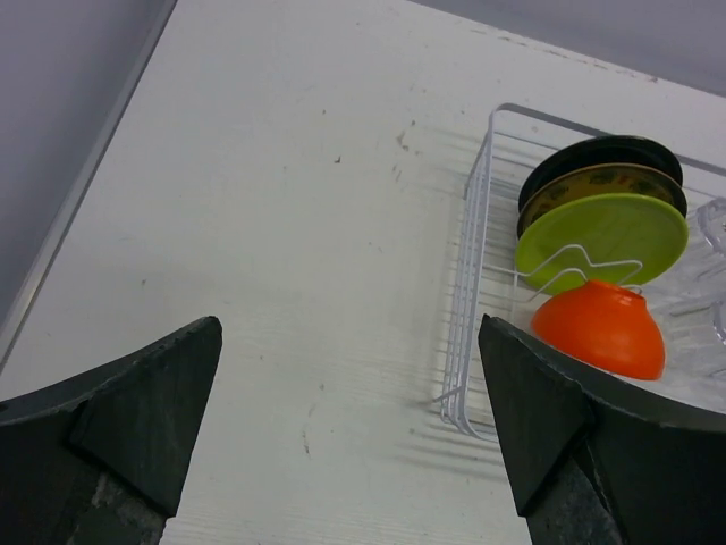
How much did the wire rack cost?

The photo can't tell us what the rack cost.

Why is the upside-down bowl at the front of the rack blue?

It isn't blue; it's orange.

I'm trying to figure out if the surface at column 120, row 114 or the bowl near column 602, row 327 is closer to the camera. Which?

The bowl near column 602, row 327

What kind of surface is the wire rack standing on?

It stands on a white, slightly scuffed flat surface that looks like a tabletop.

